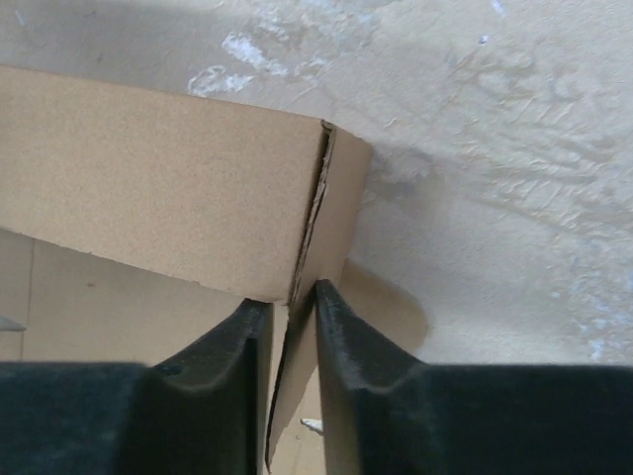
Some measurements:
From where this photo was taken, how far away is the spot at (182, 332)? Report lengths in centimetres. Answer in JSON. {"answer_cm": 22.5}
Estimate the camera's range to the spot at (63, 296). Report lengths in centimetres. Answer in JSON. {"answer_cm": 23.8}
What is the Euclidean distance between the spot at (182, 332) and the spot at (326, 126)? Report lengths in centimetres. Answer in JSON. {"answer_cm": 15.7}
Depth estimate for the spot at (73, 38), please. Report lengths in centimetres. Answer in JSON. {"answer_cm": 21.4}
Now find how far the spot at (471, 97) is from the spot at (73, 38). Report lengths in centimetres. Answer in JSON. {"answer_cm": 19.6}
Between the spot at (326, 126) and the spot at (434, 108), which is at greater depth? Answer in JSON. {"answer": "spot at (434, 108)"}
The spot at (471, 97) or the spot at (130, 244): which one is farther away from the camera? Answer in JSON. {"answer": "spot at (471, 97)"}
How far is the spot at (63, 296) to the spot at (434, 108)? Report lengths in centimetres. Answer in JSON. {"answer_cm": 22.0}
